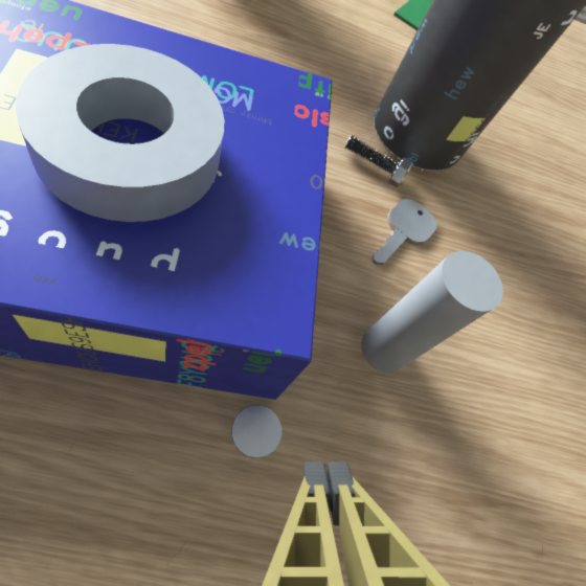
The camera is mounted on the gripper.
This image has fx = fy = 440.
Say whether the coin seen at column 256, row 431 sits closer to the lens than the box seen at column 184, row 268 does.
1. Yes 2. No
2

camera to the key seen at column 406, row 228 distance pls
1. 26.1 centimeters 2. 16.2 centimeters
1

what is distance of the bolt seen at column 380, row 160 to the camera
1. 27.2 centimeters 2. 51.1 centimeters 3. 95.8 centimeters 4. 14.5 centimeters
1

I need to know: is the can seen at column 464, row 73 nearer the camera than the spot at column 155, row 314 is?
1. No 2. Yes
1

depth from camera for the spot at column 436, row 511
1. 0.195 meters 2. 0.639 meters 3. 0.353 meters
1

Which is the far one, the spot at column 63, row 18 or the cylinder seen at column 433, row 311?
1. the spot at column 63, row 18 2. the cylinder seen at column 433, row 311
1

